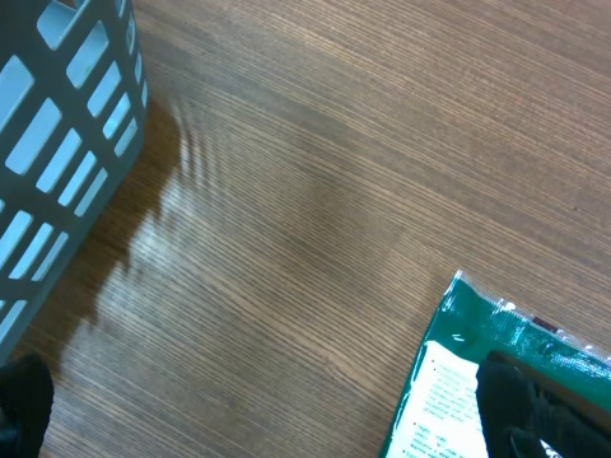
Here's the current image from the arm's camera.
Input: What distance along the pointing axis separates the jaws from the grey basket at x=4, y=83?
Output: 5.2 centimeters from the fingertips.
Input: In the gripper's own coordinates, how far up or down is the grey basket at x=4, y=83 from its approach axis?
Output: Move the gripper 5.9 centimeters up.
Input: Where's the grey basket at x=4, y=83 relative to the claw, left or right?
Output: Should be left.
